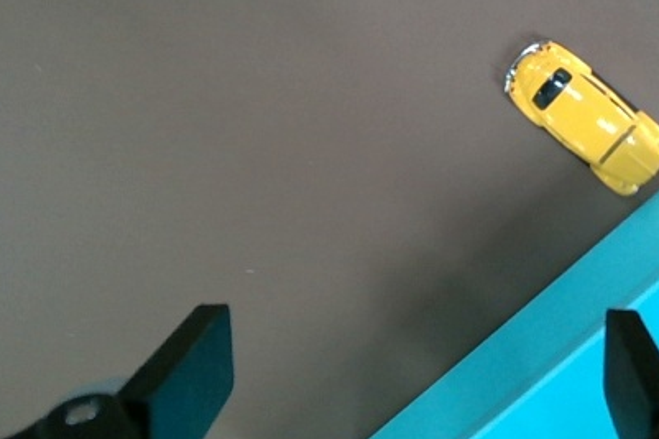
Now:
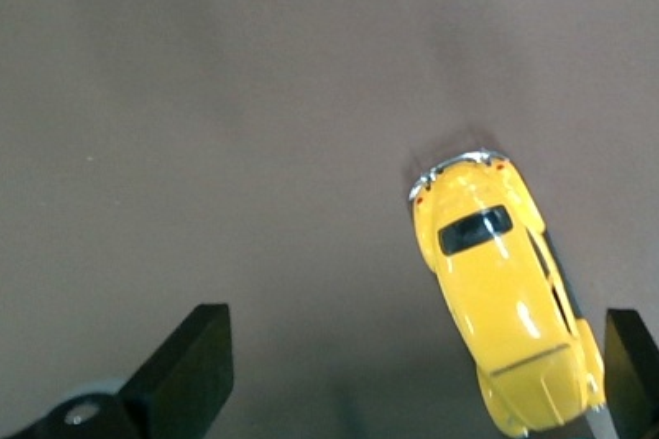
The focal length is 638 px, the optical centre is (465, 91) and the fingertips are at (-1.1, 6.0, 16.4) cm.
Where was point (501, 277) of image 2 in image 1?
[580, 108]
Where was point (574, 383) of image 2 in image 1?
[649, 146]
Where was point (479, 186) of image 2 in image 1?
[541, 64]
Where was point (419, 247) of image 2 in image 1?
[525, 116]
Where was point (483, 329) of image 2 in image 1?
[585, 141]
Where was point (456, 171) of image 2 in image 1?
[524, 63]
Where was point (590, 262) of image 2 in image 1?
[628, 77]
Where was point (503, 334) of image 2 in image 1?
[597, 137]
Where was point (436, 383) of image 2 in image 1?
[568, 193]
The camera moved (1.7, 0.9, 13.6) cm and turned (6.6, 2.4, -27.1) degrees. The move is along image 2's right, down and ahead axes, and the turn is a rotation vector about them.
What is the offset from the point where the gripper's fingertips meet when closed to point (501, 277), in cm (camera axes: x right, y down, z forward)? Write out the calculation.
Match in image 1: (580, 108)
Lens distortion: small
Corrected for the turn = (580, 108) rotated by (-6.6, -2.4, 27.1) degrees = (517, 224)
Disparity in y = 224 - 277 = -53 px
Pixels from centre = 224 - 91 = 133 px
Depth = (focal length * move down - pixels from centre * move ahead) / disparity = (638 * 0.9 - 133 * 13.6) / (-53) = (574.2 - 1808.8) / (-53) = -1234.6 / (-53) = 23.3 cm
Right of the camera = (x - centre x) * depth / focal length = (501 - 465) * 23.3 / 638 = 1.3 cm
Down from the camera = (y - centre y) * depth / focal length = (277 - 91) * 23.3 / 638 = 6.8 cm
From the fingertips = (right, down, depth) - fingertips = (1.3, 6.8, 23.3) - (-1.1, 6.0, 16.4) = (2.4, 0.8, 6.9) cm
Between the fingers? no
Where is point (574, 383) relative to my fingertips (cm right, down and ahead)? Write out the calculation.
Match in image 1: (649, 146)
Lens distortion: small
Corrected for the turn = (649, 146) rotated by (-6.6, -2.4, 27.1) degrees = (562, 291)
Disparity in y = 291 - 383 = -92 px
Pixels from centre = 291 - 91 = 200 px
Depth = (focal length * move down - pixels from centre * move ahead) / disparity = (638 * 0.9 - 200 * 13.6) / (-92) = (574.2 - 2720) / (-92) = -2145.8 / (-92) = 23.3 cm
Right of the camera = (x - centre x) * depth / focal length = (574 - 465) * 23.3 / 638 = 4.0 cm
Down from the camera = (y - centre y) * depth / focal length = (383 - 91) * 23.3 / 638 = 10.7 cm
From the fingertips = (right, down, depth) - fingertips = (4.0, 10.7, 23.3) - (-1.1, 6.0, 16.4) = (5.1, 4.7, 6.9) cm
Between the fingers? no
